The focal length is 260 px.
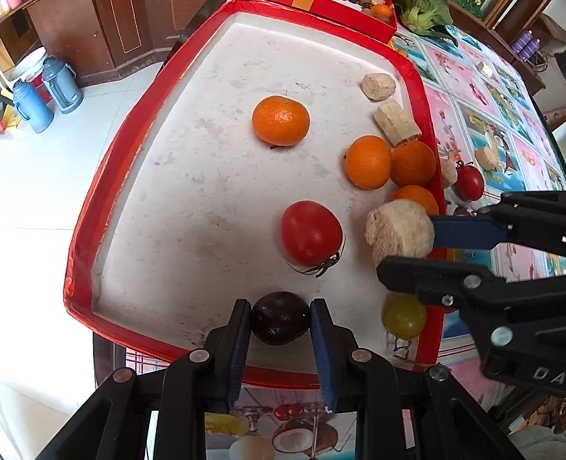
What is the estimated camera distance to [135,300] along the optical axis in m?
0.12

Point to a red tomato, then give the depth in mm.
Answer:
[311,232], 124 mm

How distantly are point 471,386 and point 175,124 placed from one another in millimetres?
308

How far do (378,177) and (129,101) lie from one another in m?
1.36

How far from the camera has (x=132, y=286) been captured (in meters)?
0.12

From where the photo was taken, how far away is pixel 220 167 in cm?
15.3

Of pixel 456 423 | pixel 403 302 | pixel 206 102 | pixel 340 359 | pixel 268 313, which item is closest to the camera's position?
pixel 456 423

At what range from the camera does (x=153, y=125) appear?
145mm

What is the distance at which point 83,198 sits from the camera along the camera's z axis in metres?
0.85

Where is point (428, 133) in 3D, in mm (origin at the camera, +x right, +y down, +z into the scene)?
(123, -82, 184)

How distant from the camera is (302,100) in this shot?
187 mm

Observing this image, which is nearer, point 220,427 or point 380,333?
point 220,427

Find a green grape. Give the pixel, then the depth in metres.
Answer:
(404, 316), 0.134 metres

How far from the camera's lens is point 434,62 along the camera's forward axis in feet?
0.95

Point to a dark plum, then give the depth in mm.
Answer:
(279, 318), 110 mm

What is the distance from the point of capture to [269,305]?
0.11m

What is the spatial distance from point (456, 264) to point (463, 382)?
146 millimetres

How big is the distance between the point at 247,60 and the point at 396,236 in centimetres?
18.9

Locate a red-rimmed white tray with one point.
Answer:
[132, 182]

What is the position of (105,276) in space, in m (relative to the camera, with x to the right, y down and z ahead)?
(-0.098, 0.025, 0.117)
